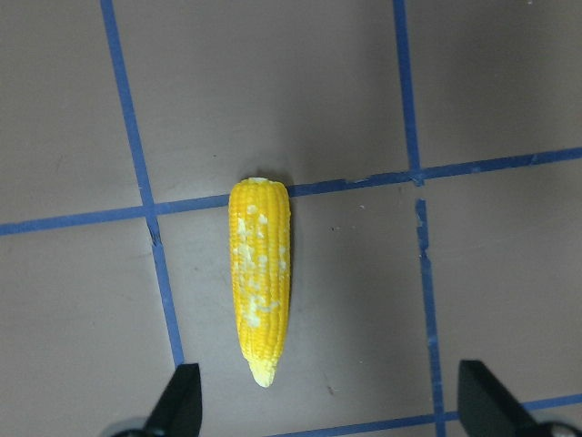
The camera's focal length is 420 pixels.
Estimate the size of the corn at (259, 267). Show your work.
True size ≈ 18.4 cm
Opposite edges: (259, 177), (259, 384)
Size in the image = 384 − 177 = 207 px
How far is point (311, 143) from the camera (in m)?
0.365
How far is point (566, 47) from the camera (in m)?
0.354
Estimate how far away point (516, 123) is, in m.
0.364
